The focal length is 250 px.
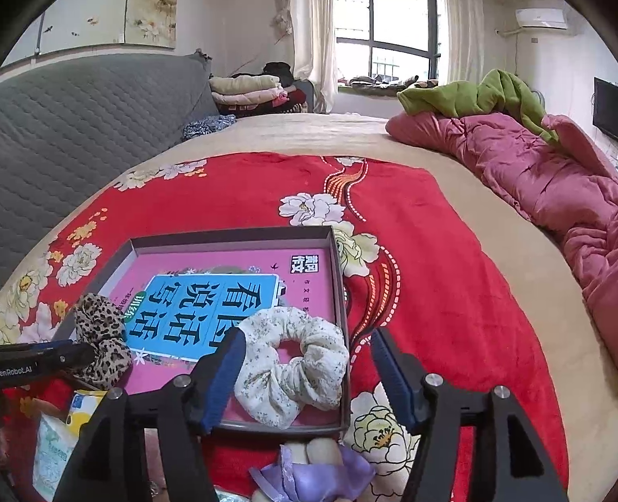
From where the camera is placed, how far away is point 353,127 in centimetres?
108.1

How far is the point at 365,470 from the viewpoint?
0.096m

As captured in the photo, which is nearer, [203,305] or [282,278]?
[203,305]

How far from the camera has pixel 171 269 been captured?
0.287 m

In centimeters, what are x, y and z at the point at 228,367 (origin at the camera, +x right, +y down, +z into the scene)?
(-3.2, 4.6, 8.7)

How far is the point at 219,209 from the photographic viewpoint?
0.397m

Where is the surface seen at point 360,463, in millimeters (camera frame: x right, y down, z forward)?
(30, 121, 100)

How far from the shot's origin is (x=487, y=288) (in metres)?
0.234

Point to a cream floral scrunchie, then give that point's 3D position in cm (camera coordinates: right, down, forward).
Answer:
(292, 367), at (-1.1, 7.6, 14.9)

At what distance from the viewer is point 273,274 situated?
0.273 m

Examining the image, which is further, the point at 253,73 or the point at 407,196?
the point at 253,73

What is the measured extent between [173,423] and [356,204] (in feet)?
1.248

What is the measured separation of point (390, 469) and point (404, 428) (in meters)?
0.031

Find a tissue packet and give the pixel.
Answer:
(55, 440)

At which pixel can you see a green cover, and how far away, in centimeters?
(473, 93), 63.7 centimeters

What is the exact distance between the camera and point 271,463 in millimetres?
117

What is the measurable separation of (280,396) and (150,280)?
23.6cm

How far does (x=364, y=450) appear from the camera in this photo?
117mm

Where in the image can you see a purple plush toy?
(312, 472)

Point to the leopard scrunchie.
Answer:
[98, 331]

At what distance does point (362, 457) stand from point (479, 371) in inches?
5.29

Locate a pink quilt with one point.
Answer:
(554, 186)

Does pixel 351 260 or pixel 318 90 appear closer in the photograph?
pixel 351 260
